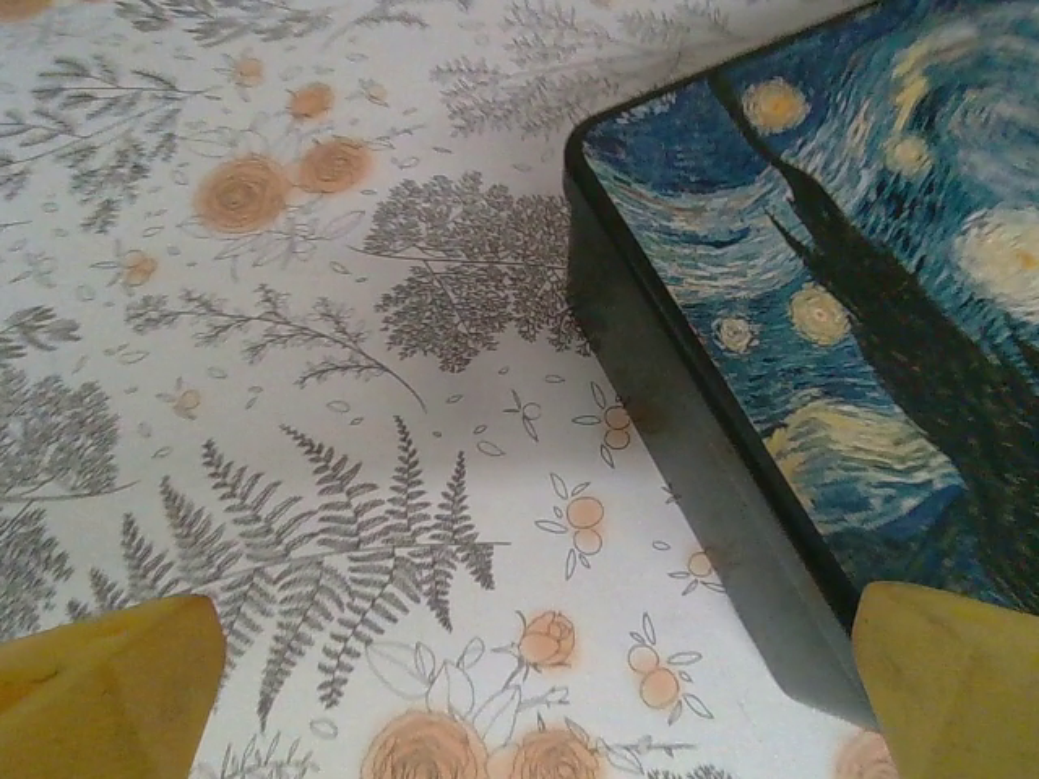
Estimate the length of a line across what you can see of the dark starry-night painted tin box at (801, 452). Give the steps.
Physical size ≈ 19.5 cm
Endpoints: (801, 34), (801, 698)
Size in pixels = 698 - 34 = 664 px
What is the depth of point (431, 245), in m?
0.262
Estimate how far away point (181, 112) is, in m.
0.290
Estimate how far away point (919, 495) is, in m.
0.138
